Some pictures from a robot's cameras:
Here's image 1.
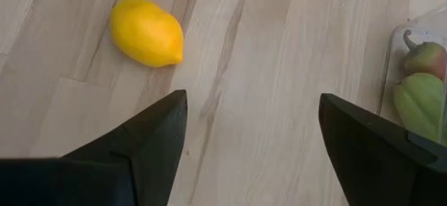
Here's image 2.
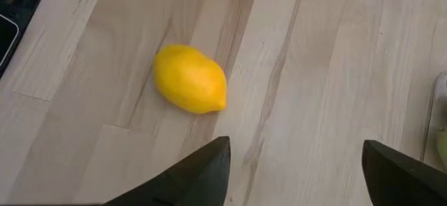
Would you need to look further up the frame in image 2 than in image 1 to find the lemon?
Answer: no
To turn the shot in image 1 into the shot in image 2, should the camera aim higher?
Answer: yes
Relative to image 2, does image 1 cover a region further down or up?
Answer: down
